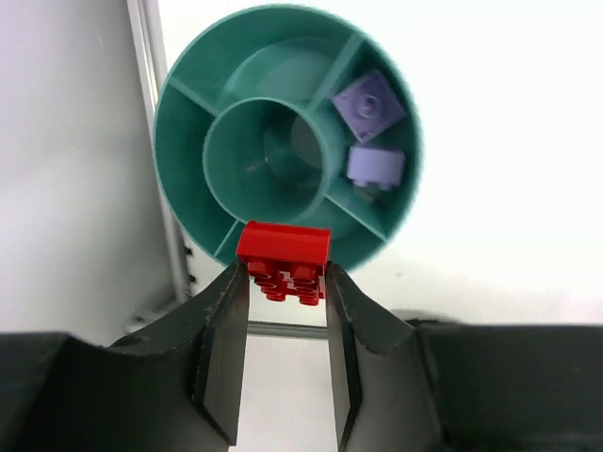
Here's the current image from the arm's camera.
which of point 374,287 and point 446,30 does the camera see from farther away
The more distant is point 374,287.
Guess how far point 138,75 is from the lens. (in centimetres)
Approximately 37.3 centimetres.
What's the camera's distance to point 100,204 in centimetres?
Maybe 34.2 centimetres.
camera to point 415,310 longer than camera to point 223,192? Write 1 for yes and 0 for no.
1
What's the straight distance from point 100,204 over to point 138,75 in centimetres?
They're about 13.9 centimetres apart.
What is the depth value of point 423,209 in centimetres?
Its depth is about 27.9 centimetres.
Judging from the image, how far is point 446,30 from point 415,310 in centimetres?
20.8 centimetres
